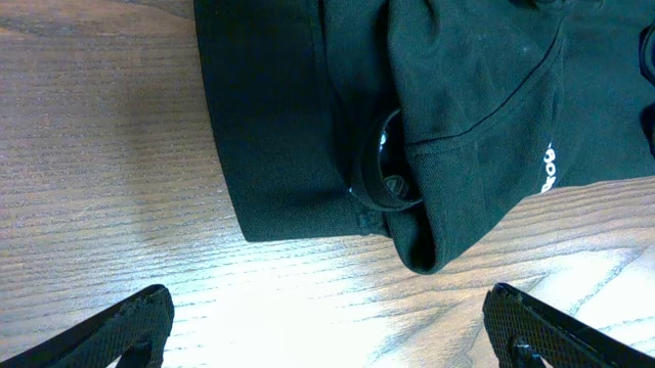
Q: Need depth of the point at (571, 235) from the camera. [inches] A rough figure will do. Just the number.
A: 10
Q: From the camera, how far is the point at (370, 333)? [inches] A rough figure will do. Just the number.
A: 8
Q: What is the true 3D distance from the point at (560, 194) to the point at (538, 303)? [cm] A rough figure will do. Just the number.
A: 21
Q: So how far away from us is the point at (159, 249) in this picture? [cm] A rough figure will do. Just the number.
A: 17
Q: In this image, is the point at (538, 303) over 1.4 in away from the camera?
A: yes
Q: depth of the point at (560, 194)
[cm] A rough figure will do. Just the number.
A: 25
